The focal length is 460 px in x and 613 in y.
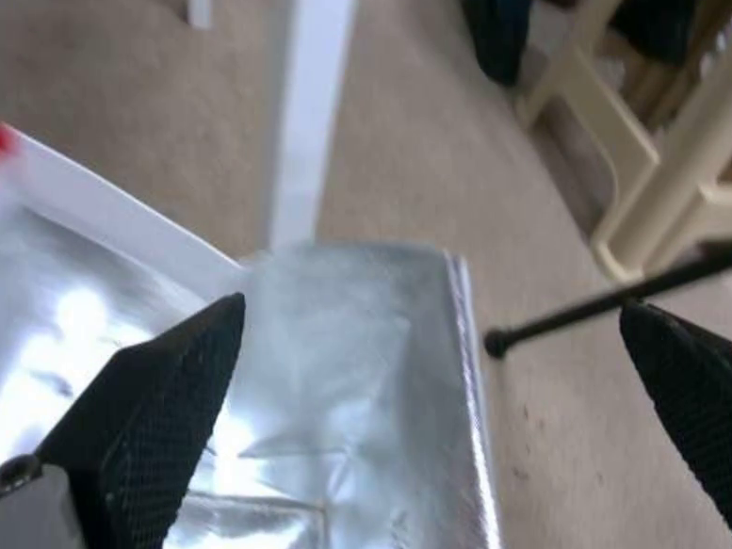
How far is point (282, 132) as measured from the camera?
225mm

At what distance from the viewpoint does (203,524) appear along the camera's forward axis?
338 millimetres

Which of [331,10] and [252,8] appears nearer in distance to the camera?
[331,10]

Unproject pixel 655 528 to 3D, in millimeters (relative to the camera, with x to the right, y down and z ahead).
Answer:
(308, 203, 462)

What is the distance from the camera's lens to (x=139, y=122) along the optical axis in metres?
0.56

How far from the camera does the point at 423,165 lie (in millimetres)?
660

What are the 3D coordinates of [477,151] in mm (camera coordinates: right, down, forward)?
(174, -144, 709)

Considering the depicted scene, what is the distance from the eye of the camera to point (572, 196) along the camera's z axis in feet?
2.37

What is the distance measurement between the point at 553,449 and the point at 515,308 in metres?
0.14

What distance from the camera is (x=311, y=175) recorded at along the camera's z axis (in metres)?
0.24

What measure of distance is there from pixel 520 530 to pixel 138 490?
42.8 centimetres

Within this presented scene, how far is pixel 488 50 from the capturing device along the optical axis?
0.86 meters

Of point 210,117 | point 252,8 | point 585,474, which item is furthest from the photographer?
point 252,8

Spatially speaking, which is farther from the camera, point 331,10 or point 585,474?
point 585,474

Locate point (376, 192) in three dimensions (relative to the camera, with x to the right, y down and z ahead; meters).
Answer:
(0.014, -0.080, 0.602)

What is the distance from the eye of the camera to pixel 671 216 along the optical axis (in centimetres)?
62.8

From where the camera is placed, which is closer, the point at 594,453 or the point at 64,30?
the point at 594,453

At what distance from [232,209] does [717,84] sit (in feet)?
2.07

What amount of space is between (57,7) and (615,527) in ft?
2.74

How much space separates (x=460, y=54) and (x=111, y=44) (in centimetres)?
57.2

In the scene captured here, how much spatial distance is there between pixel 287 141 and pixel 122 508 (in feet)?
0.59

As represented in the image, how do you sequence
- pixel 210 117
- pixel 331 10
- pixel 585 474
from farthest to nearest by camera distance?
1. pixel 210 117
2. pixel 585 474
3. pixel 331 10

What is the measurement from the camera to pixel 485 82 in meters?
0.83
